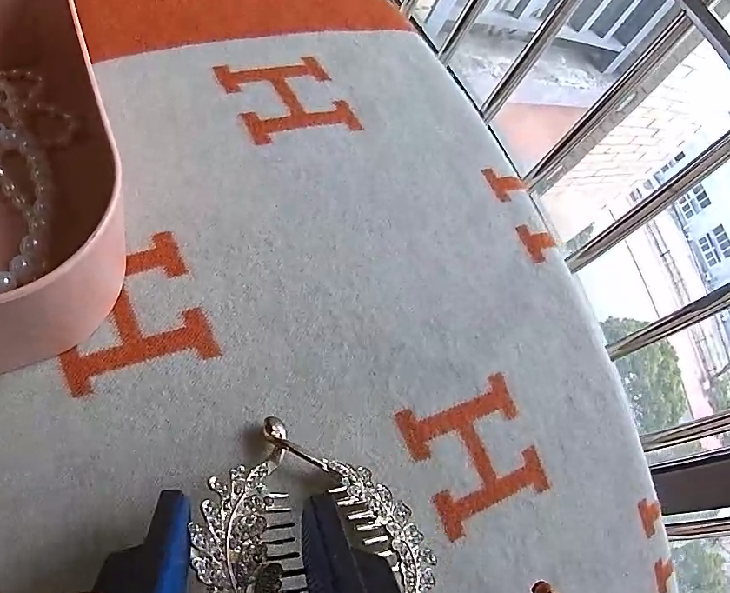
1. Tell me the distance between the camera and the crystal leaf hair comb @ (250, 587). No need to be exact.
119 millimeters from the camera.
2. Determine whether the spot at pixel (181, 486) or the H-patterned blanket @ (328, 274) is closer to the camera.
The spot at pixel (181, 486) is closer.
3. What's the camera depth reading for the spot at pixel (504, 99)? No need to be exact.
That's 673 millimeters.
